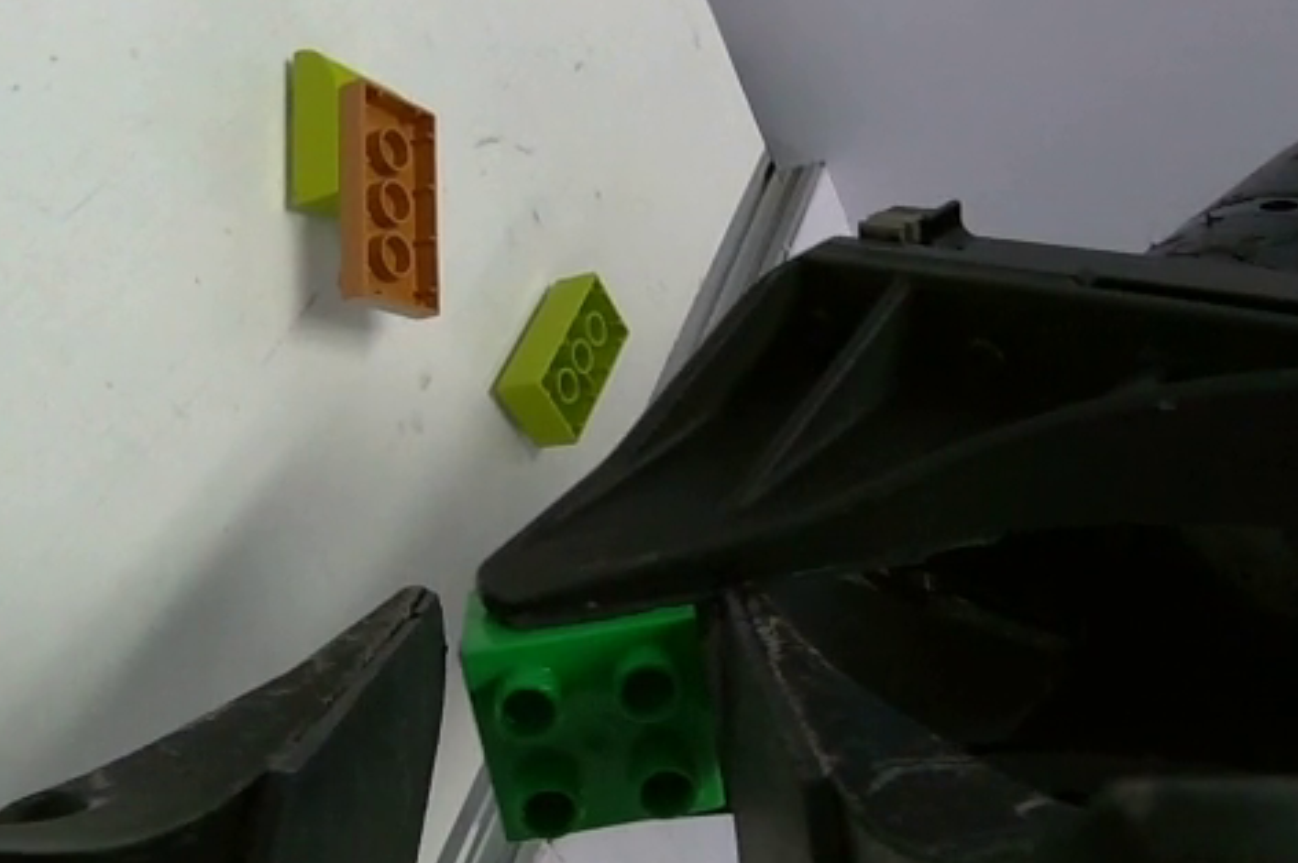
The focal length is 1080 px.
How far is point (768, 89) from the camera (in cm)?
67.1
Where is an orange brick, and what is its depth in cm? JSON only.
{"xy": [389, 193], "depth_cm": 32.4}
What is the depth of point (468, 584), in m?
0.38
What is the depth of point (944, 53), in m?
0.62
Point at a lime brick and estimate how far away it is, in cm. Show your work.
Position in the image: (317, 125)
Endpoints: (323, 56), (323, 215)
Size in the image = 215 - 56 = 159 px
True size ≈ 4.6 cm
Distance = focal length * true size / size in the image = 1080 * 4.6 / 159 = 31.2 cm
